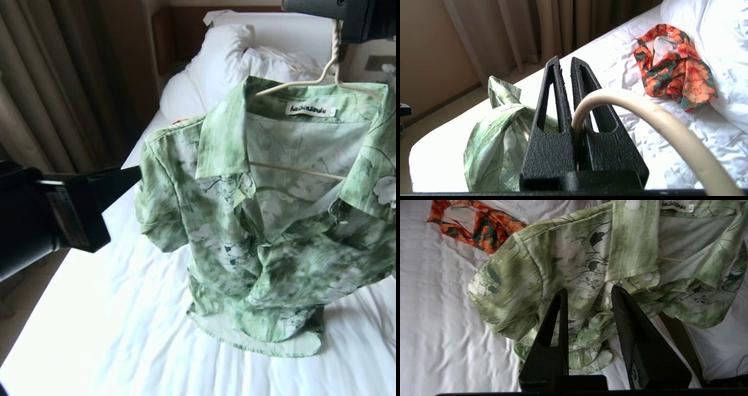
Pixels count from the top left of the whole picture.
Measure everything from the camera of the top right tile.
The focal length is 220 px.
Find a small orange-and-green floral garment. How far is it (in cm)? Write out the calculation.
Location: (673, 65)
Edges: (644, 87), (698, 54)
Apparent size = √((698 - 644)² + (87 - 54)²) = 63 px
True size ≈ 25.4 cm
Distance = focal length × true size / apparent size = 220 × 25.4 / 63 = 88.7 cm
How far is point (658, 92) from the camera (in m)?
0.879
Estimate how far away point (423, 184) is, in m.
0.743
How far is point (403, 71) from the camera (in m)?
1.527
